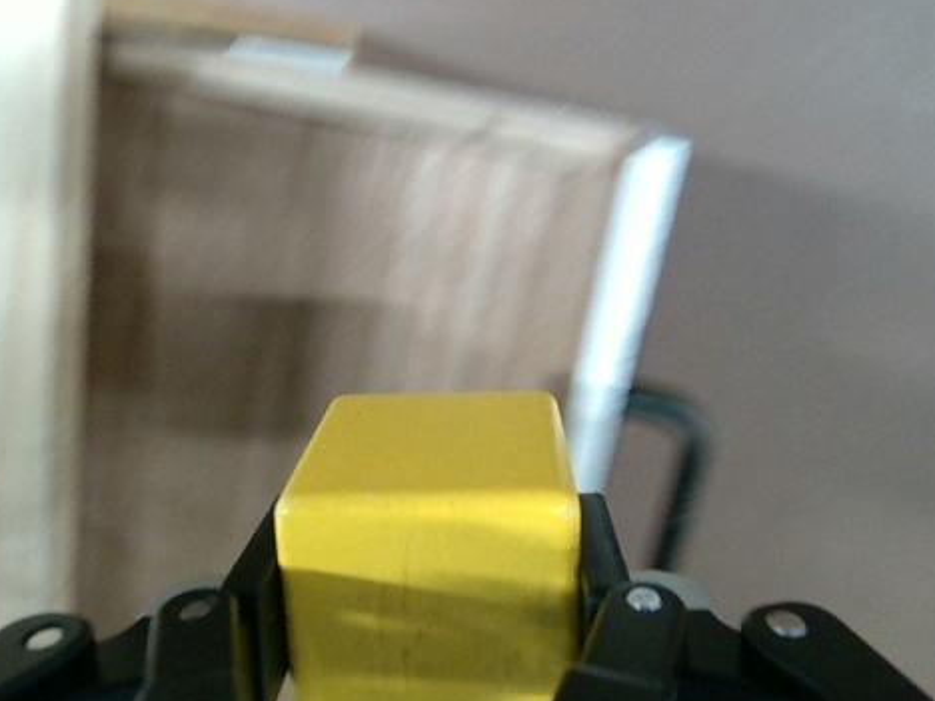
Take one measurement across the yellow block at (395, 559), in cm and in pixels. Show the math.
Real size ≈ 5.0 cm
Endpoints: (278, 559), (576, 559)
Apparent size = 576 − 278 = 298 px
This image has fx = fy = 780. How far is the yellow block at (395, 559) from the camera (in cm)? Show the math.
Depth = focal length × real size / apparent size = 780 × 5.0 / 298 = 13.1 cm
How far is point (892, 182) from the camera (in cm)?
34.8
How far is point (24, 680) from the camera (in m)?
0.097
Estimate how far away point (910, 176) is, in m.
0.346
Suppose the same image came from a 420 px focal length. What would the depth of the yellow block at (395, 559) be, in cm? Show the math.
Depth = focal length × real size / apparent size = 420 × 5.0 / 298 = 7.0 cm
